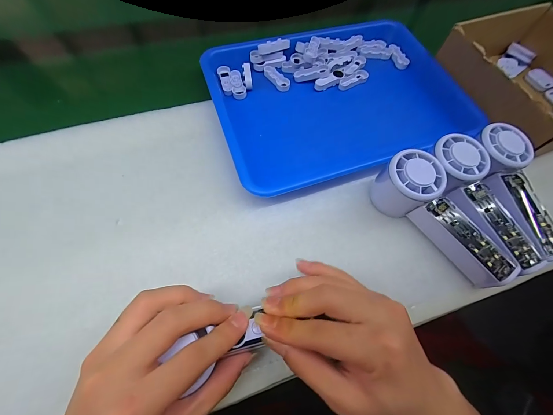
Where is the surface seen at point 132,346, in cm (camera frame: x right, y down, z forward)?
(-8.6, 8.3, 15.2)

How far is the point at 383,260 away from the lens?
0.270 m

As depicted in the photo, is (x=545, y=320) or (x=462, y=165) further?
(x=545, y=320)

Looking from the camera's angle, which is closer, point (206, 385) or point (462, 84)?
point (206, 385)

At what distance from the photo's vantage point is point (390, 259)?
271 millimetres

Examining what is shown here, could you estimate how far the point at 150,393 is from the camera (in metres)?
0.141

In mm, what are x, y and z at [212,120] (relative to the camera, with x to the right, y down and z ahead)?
(-86, -117, 341)

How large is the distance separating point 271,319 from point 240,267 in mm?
82

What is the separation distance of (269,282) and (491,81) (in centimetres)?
37.4

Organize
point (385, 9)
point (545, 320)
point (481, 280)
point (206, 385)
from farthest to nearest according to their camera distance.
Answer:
point (385, 9) → point (545, 320) → point (481, 280) → point (206, 385)

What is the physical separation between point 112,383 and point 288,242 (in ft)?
0.587

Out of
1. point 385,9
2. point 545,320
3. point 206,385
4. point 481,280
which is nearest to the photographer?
point 206,385

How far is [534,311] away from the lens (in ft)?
1.179

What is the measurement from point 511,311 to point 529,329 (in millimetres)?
27

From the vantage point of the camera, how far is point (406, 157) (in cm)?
26.4

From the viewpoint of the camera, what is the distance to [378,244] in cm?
27.7

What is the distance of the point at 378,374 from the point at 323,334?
3.8cm

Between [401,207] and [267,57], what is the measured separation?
0.932 ft

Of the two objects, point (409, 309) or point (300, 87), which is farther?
point (300, 87)

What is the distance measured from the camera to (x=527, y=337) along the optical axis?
1.200 feet

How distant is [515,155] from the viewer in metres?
0.273

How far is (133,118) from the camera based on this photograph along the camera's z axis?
33.2 cm

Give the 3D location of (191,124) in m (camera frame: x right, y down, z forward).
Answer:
(-0.113, -0.111, 0.338)
